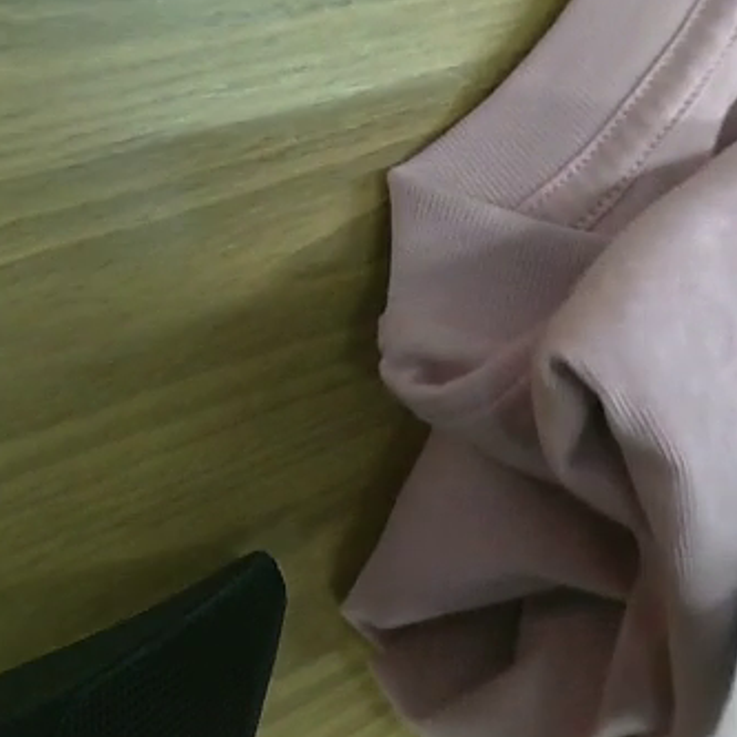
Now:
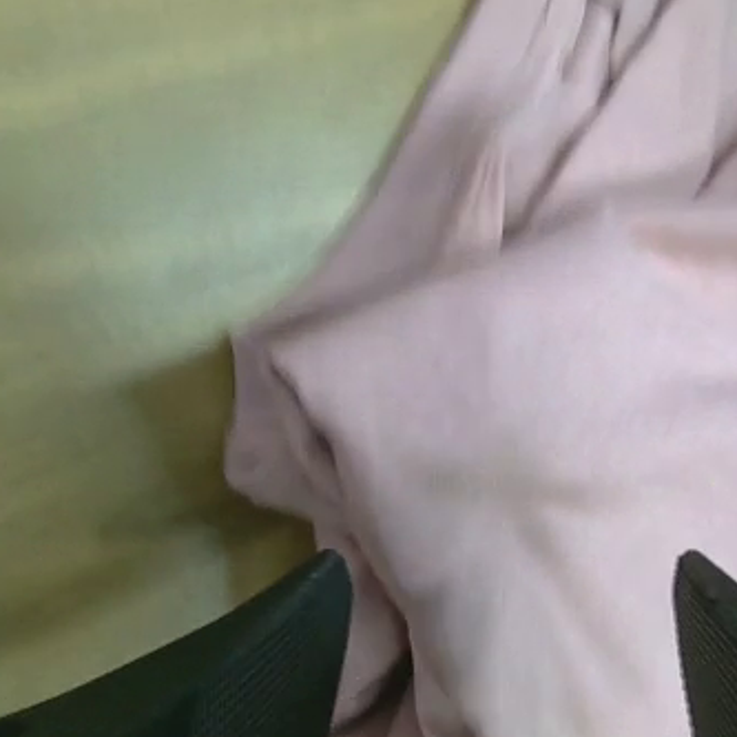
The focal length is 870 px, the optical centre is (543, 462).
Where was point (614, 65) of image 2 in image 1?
out of view
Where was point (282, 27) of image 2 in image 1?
out of view
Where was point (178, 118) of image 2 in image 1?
out of view
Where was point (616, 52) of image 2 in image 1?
out of view
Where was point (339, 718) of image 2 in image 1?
on the gripper
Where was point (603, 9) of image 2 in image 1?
out of view
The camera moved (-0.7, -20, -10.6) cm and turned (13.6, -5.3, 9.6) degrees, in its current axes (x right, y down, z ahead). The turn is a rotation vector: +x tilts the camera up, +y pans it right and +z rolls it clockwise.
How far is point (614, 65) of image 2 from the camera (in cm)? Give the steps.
Match in image 1: out of view, so can't triangulate
Depth by eye: about 25.0 cm
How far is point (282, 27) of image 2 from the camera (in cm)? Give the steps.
Match in image 1: out of view, so can't triangulate
Depth by eye: about 19.4 cm
